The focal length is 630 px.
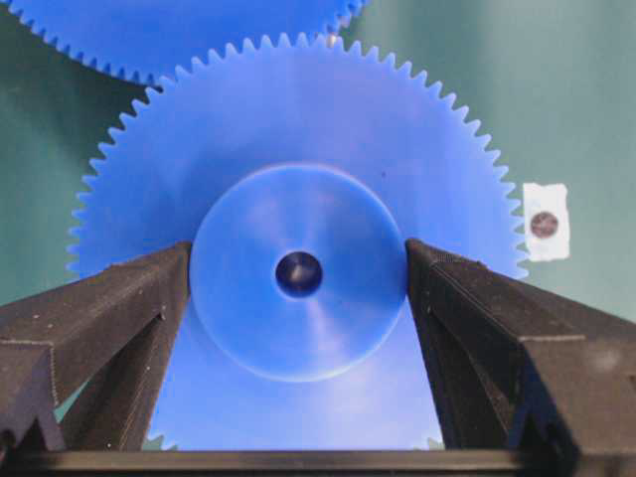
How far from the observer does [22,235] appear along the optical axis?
0.26m

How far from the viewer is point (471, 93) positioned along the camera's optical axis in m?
0.23

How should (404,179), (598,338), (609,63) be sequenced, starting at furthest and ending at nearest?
(609,63)
(404,179)
(598,338)

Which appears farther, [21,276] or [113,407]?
[21,276]

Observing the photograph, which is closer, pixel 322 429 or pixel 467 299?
pixel 467 299

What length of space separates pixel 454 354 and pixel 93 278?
7.8 centimetres

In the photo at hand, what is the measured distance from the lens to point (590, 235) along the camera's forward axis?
24.7cm

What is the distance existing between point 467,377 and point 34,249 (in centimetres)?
20.1

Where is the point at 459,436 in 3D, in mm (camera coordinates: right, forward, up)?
(31, 126, -41)

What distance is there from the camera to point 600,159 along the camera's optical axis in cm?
24.0

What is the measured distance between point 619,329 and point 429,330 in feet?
0.16

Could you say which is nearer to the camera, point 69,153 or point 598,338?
point 598,338

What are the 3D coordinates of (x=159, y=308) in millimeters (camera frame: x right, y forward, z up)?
(-33, 141, -17)

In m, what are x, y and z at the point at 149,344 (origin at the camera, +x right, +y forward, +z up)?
(-0.035, 0.143, -0.025)

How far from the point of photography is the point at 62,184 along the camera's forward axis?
0.846 feet

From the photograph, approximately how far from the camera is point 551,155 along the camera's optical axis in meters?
0.24

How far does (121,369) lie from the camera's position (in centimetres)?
13.4

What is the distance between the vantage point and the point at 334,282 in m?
0.14

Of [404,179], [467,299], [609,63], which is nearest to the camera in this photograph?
[467,299]

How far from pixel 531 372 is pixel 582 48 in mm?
176

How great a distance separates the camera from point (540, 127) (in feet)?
0.78

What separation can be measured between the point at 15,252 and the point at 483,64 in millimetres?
204

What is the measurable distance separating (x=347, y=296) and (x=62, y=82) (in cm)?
16.7
